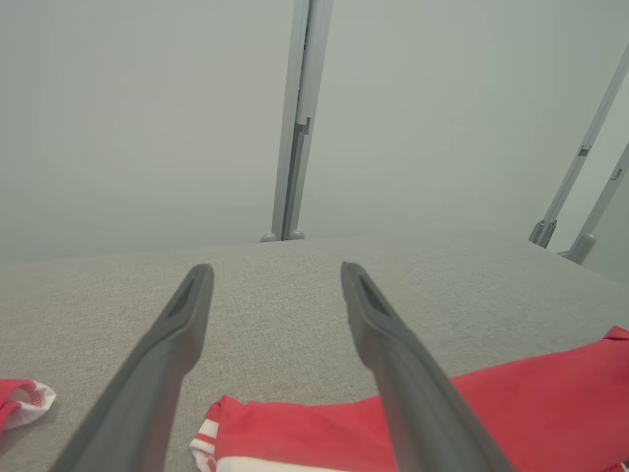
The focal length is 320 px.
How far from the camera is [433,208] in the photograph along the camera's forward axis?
93.8 cm

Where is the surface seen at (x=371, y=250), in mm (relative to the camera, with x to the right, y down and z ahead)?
(78, 20, 460)

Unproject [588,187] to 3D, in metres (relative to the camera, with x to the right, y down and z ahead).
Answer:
(0.844, -0.151, 1.057)

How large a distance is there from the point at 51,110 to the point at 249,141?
13.31 inches

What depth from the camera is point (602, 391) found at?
266mm

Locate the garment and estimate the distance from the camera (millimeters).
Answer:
[552, 406], 245 millimeters

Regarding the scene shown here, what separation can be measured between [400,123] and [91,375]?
2.477 feet

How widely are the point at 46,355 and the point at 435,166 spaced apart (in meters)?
0.869

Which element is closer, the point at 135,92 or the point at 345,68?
the point at 135,92

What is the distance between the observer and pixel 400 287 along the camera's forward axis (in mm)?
370

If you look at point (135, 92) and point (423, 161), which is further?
point (423, 161)

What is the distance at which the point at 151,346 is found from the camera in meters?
0.070

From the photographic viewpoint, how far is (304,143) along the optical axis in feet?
2.301

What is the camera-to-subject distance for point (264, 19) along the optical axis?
1.821 feet

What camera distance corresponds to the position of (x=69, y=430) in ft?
0.565

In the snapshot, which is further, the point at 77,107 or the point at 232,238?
the point at 232,238

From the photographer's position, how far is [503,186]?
100.3 centimetres

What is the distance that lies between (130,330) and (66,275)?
0.128m
